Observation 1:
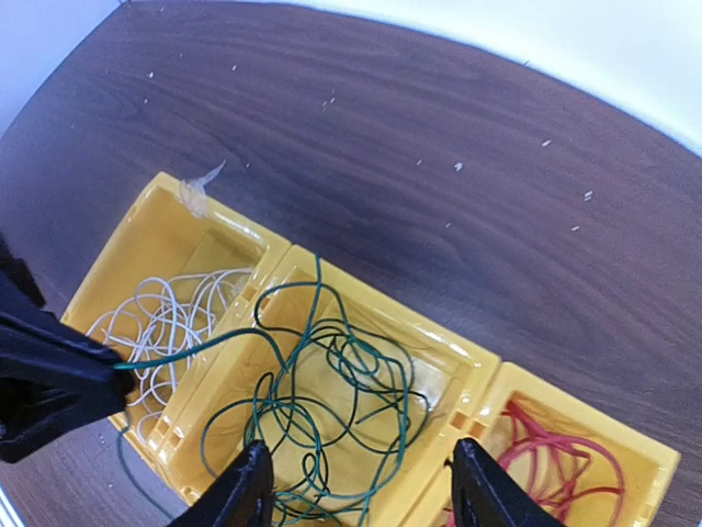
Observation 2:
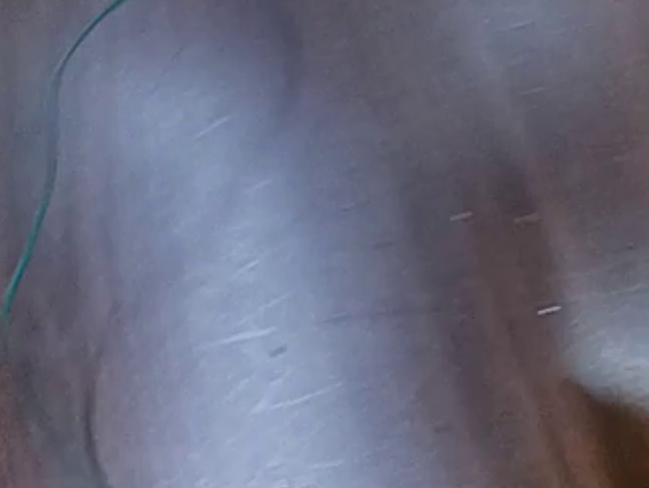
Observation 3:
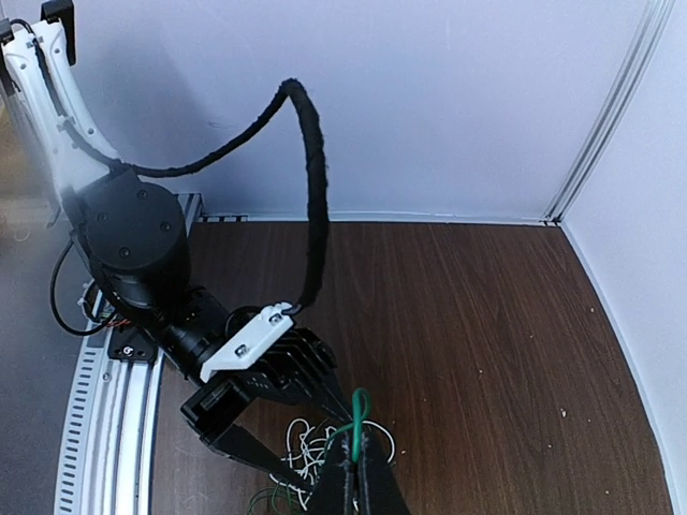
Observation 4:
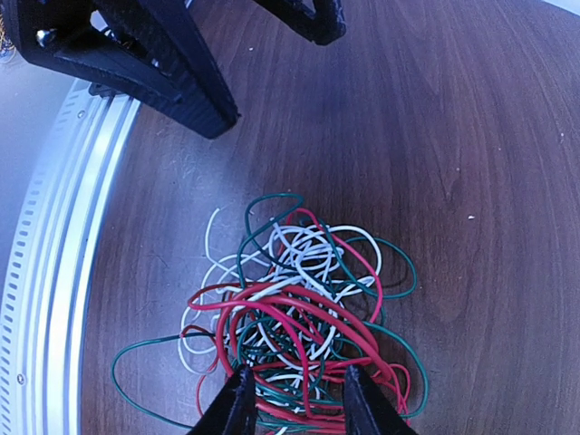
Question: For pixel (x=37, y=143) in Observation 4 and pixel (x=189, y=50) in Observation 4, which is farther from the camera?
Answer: Farther: pixel (x=37, y=143) in Observation 4

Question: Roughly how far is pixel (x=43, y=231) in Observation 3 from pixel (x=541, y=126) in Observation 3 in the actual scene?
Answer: 914mm

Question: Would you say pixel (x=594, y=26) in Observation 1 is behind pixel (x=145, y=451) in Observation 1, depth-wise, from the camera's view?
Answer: Yes

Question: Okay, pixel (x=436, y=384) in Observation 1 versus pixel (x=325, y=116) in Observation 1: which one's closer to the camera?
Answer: Pixel (x=436, y=384) in Observation 1 is closer.

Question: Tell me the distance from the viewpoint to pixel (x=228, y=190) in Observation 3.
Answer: Somewhere near 604mm.

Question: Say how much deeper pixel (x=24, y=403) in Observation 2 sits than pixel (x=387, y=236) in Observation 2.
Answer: 39mm.

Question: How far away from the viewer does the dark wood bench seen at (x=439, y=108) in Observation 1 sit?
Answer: It's 312mm away.

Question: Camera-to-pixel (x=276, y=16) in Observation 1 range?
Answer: About 408mm.

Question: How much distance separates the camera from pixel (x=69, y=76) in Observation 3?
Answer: Maybe 217mm.

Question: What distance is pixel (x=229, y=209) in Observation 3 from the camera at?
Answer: Maybe 635mm.

